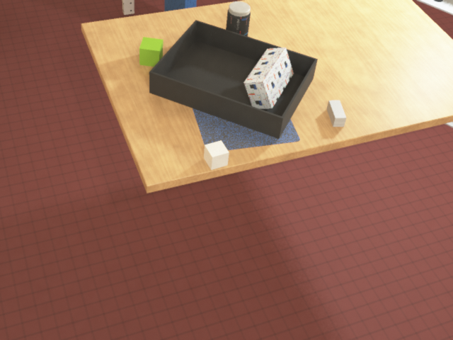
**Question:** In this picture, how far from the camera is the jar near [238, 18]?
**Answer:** 1.92 m

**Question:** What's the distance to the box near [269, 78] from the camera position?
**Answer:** 1.75 m

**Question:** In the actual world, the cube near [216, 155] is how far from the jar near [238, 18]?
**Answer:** 0.53 m

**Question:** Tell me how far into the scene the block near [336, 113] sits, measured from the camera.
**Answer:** 1.77 m

